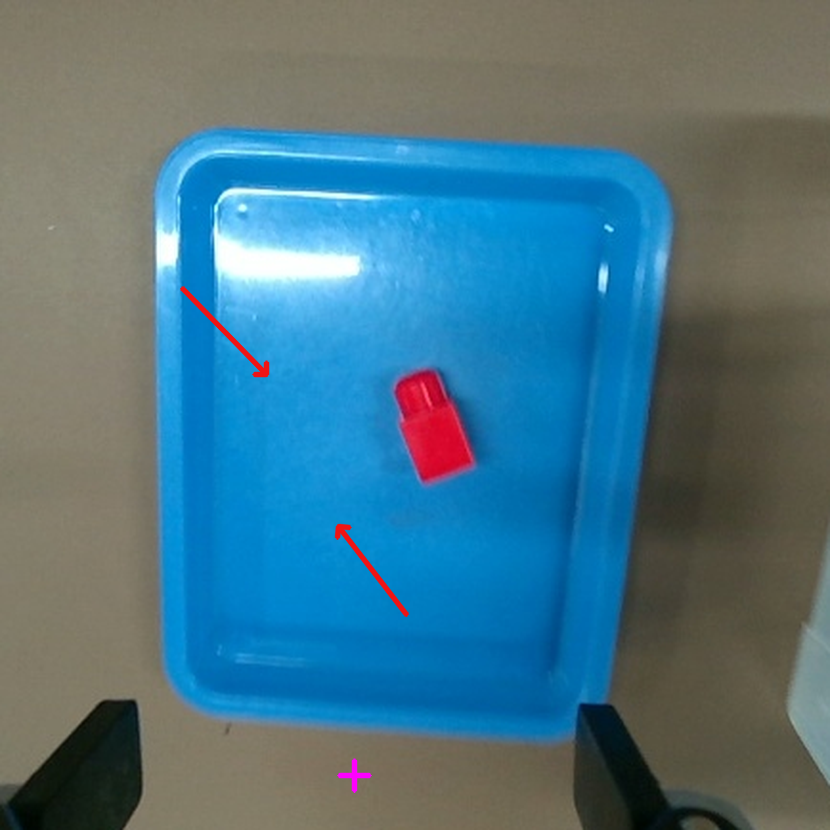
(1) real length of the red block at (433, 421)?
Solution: Approximately 59 millimeters.
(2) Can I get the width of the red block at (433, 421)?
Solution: Approximately 32 millimeters.
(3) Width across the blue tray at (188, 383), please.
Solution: Approximately 263 millimeters.
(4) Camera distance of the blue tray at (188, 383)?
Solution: Approximately 405 millimeters.
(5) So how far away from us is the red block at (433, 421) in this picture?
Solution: Approximately 392 millimeters.
